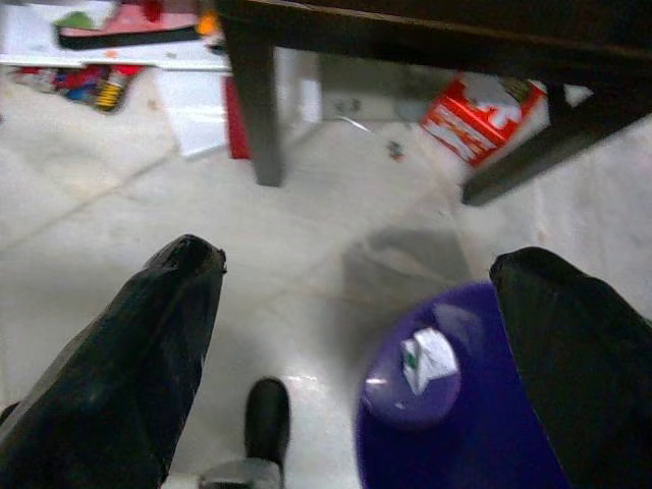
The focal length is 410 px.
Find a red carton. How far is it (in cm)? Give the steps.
Location: (481, 111)
Edges: (452, 85), (512, 133)
Size in the image = √((512 − 452)² + (133 − 85)²) = 77 px
Real size ≈ 11.4 cm
Distance from the camera = focal length × real size ÷ size in the image = 410 × 11.4 ÷ 77 = 60.7 cm
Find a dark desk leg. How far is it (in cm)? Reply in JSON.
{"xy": [250, 51], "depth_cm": 30.3}
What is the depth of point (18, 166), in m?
0.63
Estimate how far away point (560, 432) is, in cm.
7.7
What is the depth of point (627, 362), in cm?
6.1
